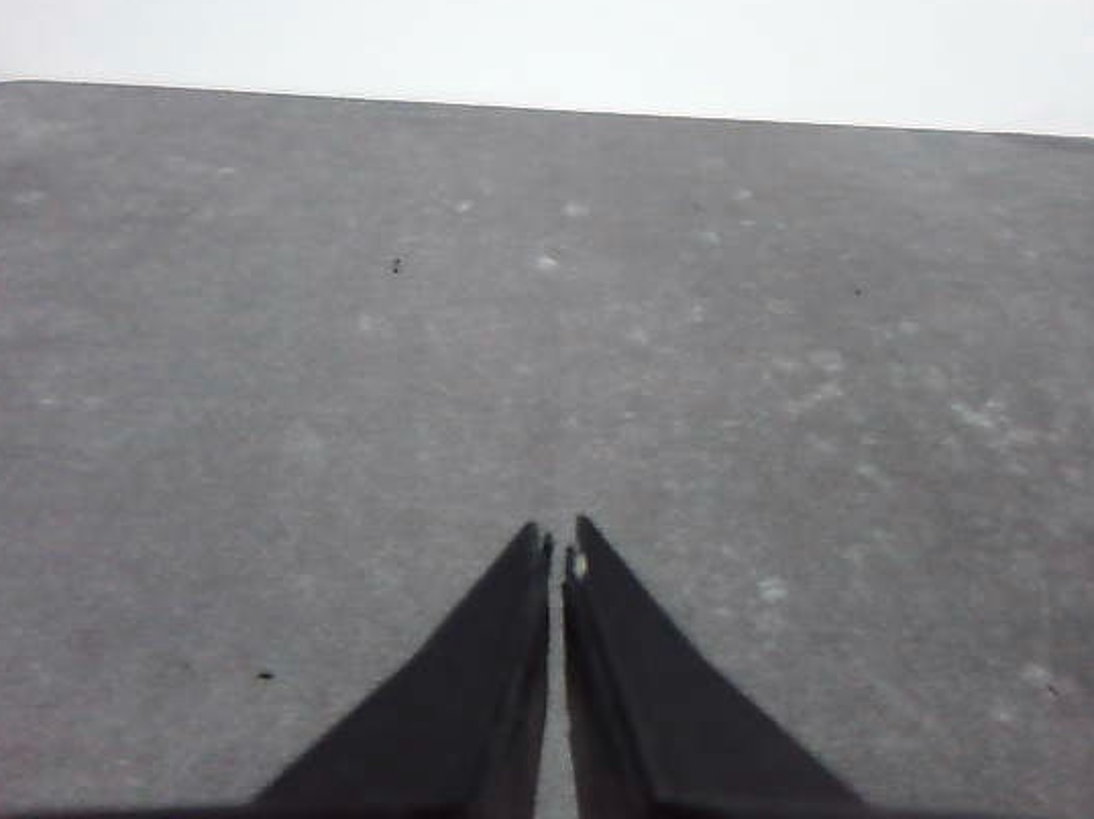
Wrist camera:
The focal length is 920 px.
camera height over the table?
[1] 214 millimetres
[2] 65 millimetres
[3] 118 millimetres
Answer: 1
